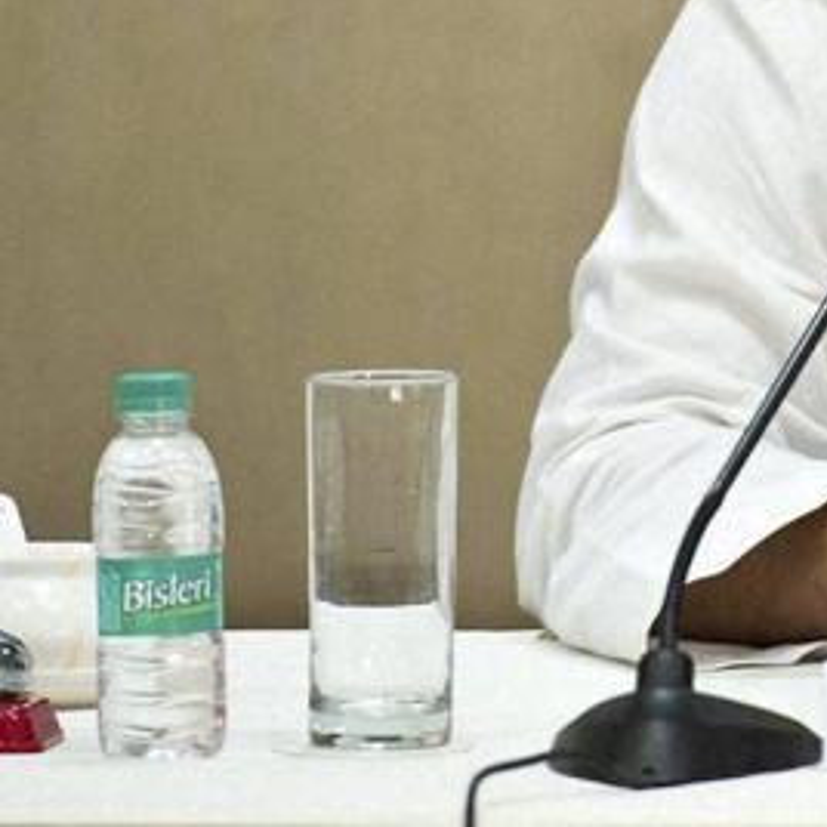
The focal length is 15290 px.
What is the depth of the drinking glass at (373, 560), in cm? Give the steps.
Opposite edges: (382, 369), (382, 749)
True size ~ 15.5 cm
Size in the image = 749 - 369 = 380 px
Distance from the camera = focal length * true size / size in the image = 15290 * 15.5 / 380 = 623.7 cm
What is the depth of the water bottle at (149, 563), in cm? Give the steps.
Opposite edges: (158, 369), (156, 757)
True size ~ 15.9 cm
Size in the image = sqrt((158 - 156)**2 + (757 - 369)**2) = 388 px
Distance from the camera = focal length * true size / size in the image = 15290 * 15.9 / 388 = 626.6 cm
